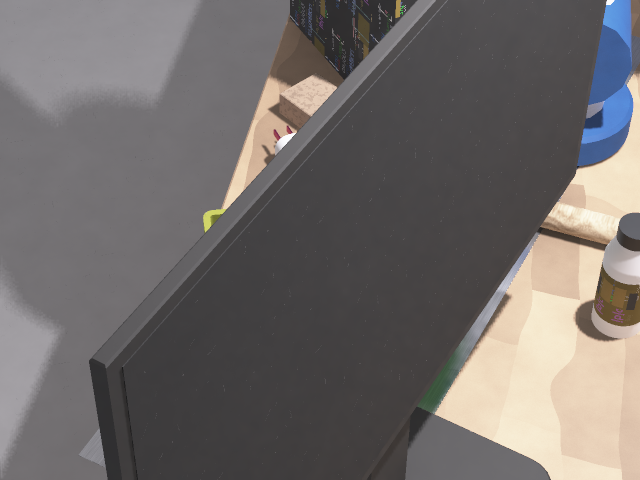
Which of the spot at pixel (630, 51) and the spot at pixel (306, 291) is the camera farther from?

spot at pixel (630, 51)

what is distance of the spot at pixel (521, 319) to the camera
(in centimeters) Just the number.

121.6

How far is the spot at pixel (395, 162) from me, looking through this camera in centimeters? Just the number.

75.5

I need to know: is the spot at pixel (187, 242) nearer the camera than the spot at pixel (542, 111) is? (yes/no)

no

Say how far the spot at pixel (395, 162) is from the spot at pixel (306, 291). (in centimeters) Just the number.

9.0

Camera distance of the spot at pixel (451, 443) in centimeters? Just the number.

111.3

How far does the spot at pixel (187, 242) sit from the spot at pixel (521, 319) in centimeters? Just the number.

99.8

